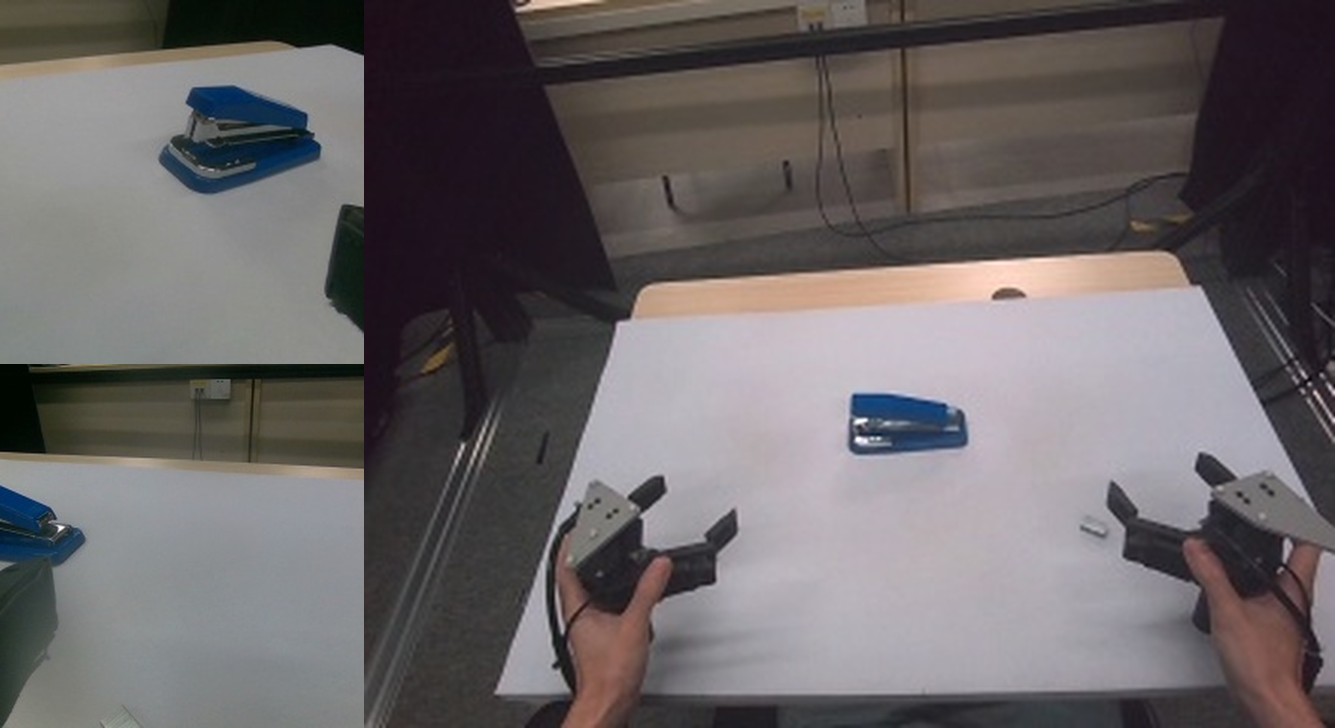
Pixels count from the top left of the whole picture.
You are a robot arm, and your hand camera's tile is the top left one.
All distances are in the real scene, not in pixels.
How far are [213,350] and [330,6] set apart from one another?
1.059 metres

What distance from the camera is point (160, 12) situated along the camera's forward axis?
1.836 m

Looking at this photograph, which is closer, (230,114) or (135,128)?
(230,114)

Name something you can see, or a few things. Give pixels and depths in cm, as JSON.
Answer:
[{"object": "stapler", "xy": [239, 137], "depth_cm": 31.3}]

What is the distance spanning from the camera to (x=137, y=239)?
239 mm

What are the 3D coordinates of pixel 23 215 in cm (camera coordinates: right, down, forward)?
(-9.5, 2.0, 23.4)

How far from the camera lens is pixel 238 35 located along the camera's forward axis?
132.8cm

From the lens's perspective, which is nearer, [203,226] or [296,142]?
[203,226]

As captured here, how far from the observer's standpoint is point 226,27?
4.440 ft

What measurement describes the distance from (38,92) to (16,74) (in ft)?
0.373

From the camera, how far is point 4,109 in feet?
1.116

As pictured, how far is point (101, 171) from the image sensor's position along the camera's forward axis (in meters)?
0.289

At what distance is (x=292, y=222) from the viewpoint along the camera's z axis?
0.935ft

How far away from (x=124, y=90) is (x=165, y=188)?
6.75 inches

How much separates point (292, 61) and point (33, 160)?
0.414m

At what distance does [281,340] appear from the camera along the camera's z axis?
0.667 feet

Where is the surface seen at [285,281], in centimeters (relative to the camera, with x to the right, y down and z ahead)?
(5.4, 5.4, 23.7)

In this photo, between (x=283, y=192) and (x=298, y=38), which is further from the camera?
(x=298, y=38)
